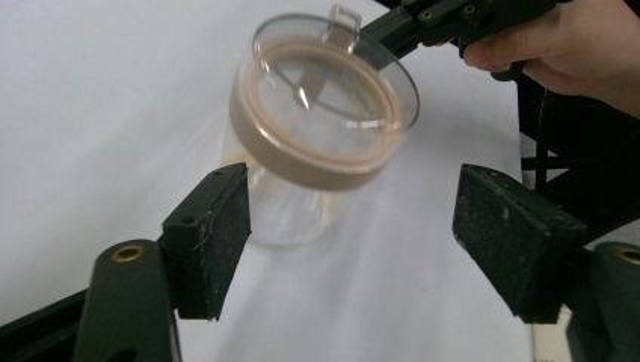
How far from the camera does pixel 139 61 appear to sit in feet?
0.779

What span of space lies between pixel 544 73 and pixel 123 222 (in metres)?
0.294

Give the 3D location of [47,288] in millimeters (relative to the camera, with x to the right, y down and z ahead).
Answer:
(-127, 50, 152)

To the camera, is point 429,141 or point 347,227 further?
point 429,141

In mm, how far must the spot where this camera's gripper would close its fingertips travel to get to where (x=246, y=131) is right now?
47

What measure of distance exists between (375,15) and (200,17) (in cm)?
20.9

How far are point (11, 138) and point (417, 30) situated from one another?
0.238 metres

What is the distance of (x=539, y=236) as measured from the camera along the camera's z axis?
2.78 inches

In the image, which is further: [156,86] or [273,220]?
[156,86]

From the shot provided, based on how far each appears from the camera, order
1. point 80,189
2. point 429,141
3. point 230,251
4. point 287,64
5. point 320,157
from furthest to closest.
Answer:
point 429,141 > point 80,189 > point 287,64 > point 320,157 > point 230,251

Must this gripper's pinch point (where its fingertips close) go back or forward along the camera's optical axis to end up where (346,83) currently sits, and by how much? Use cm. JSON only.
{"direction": "forward", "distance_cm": 5.8}

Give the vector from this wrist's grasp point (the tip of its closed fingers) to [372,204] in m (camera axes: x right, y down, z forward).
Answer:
(0.029, 0.015, 0.132)

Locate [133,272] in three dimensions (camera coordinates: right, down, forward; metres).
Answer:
(-0.036, 0.017, 0.062)

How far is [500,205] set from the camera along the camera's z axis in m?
0.084

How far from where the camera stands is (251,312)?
0.177 metres

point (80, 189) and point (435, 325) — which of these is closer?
point (80, 189)

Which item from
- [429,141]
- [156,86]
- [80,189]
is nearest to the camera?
[80,189]

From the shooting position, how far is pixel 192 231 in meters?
0.068

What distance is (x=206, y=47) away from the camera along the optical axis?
0.268 meters

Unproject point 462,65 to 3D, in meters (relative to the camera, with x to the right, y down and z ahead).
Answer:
(0.173, -0.141, 0.397)

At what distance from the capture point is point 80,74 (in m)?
0.215

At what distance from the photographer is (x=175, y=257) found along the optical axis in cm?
7.0

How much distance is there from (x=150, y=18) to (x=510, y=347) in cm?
36.4

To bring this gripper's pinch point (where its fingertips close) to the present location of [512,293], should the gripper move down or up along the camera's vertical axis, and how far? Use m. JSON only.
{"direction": "down", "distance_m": 0.026}

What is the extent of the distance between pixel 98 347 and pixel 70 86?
0.733 ft

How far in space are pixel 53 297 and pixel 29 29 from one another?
0.186 metres

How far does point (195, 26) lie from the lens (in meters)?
0.276
